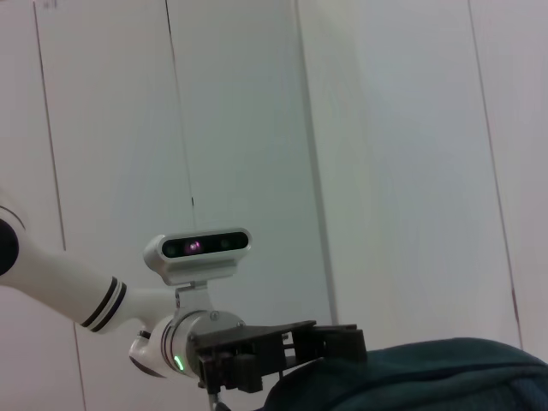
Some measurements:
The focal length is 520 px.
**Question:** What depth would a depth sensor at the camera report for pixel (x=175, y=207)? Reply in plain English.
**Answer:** That's 1.36 m.

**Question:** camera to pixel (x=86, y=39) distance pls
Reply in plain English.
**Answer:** Roughly 1.36 m.

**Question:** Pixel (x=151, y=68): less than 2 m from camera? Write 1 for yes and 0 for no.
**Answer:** 1

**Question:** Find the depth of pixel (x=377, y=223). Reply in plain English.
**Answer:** Roughly 1.09 m from the viewpoint.

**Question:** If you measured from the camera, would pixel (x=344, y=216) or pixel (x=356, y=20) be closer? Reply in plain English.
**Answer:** It's pixel (x=356, y=20).

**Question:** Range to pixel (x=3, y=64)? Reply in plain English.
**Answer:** Close to 1.33 m.

